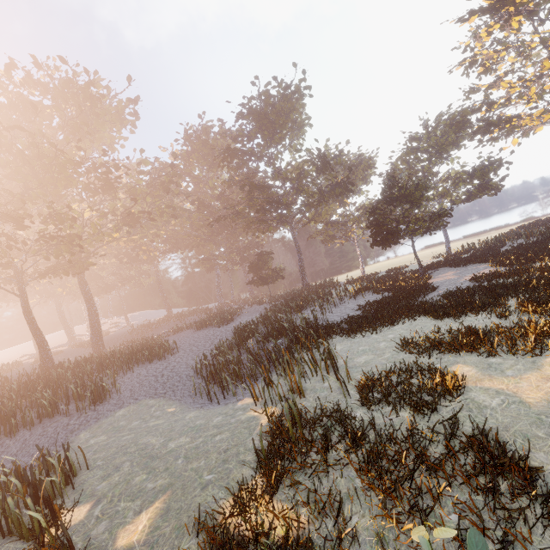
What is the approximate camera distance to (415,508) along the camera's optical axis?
4.33 meters

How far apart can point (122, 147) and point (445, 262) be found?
47.3m

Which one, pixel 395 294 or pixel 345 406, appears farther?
pixel 395 294

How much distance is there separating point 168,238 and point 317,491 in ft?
173

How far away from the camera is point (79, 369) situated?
2227 cm

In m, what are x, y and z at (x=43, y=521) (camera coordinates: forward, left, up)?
(5.80, 4.89, -5.20)

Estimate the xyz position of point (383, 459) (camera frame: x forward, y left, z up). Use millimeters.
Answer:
(5422, -2143, -3634)

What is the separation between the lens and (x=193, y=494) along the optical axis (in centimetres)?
606

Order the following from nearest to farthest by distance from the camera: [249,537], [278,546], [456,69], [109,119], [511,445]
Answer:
[278,546] → [249,537] → [511,445] → [109,119] → [456,69]

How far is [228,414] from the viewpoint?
967 centimetres

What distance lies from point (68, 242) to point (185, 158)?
105 feet

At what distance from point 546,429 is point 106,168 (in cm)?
3600

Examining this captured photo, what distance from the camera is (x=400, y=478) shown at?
4.72 metres

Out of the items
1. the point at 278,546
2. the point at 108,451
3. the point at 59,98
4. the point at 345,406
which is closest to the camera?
the point at 278,546

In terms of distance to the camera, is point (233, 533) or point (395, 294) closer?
point (233, 533)

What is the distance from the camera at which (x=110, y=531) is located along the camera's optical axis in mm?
5723

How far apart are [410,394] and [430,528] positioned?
3.61 m

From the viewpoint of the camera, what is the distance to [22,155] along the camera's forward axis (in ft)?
73.0

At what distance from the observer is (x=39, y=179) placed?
2452 centimetres

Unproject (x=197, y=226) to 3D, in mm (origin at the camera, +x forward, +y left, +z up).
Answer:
(50344, 14238, 8889)

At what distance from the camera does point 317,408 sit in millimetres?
8039

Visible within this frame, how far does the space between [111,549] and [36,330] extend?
26240 millimetres

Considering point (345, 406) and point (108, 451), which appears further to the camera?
point (108, 451)
